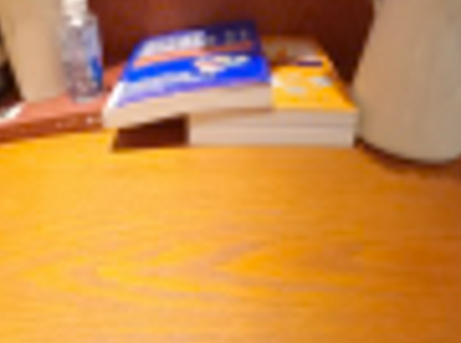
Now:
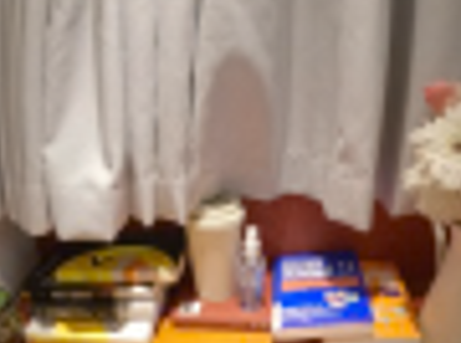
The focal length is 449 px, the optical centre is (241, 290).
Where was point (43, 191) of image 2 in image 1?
out of view
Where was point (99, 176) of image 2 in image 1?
out of view
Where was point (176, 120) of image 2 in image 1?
out of view
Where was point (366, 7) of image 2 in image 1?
out of view
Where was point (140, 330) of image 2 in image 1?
out of view
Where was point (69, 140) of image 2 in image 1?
out of view
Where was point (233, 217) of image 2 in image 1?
out of view
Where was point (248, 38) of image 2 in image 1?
out of view
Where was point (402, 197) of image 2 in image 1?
out of view
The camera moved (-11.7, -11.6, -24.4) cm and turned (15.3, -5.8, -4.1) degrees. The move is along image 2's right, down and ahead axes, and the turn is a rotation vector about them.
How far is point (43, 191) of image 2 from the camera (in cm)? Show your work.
Same point in image 1: out of view, so can't triangulate
Estimated depth ≈ 54.0 cm
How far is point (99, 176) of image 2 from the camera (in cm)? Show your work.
Same point in image 1: out of view, so can't triangulate
Estimated depth ≈ 52.5 cm
